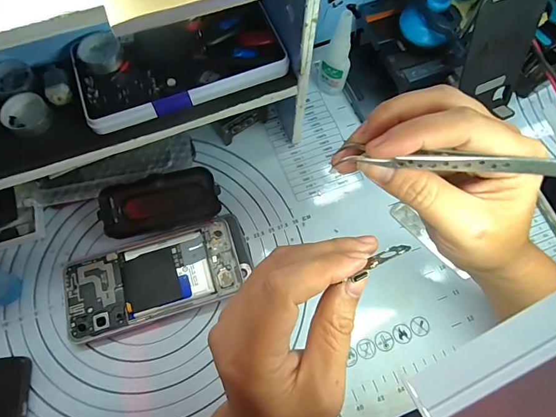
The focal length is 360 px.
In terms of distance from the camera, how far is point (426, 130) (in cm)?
17.7

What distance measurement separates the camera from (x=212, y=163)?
1.276 ft

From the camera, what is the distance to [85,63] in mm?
297

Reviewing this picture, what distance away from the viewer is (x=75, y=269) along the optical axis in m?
0.336

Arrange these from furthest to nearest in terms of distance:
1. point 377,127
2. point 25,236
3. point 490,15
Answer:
1. point 25,236
2. point 490,15
3. point 377,127

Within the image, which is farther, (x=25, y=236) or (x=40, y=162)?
(x=25, y=236)

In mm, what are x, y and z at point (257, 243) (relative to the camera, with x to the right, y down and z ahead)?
(-20, 35, 358)

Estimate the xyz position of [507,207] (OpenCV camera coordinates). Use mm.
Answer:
(122, -1, 195)

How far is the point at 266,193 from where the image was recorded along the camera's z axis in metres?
0.379

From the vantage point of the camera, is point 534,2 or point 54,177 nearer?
point 534,2

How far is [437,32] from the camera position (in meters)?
0.344

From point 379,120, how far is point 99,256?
284mm

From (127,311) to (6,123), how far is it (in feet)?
0.595

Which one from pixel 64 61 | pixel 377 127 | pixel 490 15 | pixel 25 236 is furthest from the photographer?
pixel 25 236

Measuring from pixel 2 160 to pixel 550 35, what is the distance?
21.30 inches

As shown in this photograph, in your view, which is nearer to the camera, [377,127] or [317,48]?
[377,127]

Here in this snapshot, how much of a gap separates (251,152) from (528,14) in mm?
266

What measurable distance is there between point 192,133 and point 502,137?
298 millimetres

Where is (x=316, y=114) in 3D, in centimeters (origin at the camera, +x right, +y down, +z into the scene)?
(4.4, -10.7, 41.3)

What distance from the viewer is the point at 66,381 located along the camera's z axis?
308 millimetres

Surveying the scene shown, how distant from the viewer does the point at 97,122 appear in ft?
0.920

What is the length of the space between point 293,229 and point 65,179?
0.764 ft

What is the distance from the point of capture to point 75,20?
187 millimetres
